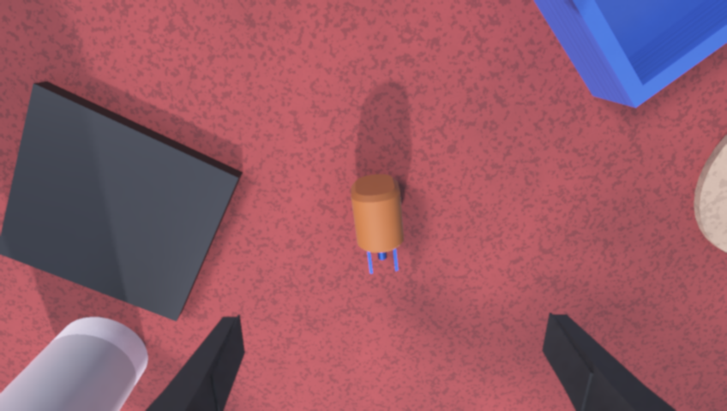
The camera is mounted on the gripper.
- Side offset from my fingertips to the tile at (x=112, y=203)? Roughly is fine.
- left: 135 mm
- What's the lateral misalignment of the plug at (x=377, y=216) relative to the jaws? Roughly is fine.
- left: 3 mm
- For the fingertips to meet the spot at (x=681, y=50), what sideways, vertical and forward/back shift is required? Roughly is fine.
- right: 117 mm, then up: 83 mm, then forward: 68 mm
- Along the viewing direction, how far away is the plug at (x=377, y=216)? Roughly is fine.
- 187 mm
- Sideways distance, fingertips to the spot at (x=149, y=265)? Roughly is fine.
- left: 123 mm
- How much left-right adjustment before the fingers are lined up with the spot at (x=306, y=246)? Roughly is fine.
- left: 41 mm
- Depth of the spot at (x=306, y=246) from the viewer? Roughly is fine.
- 230 mm
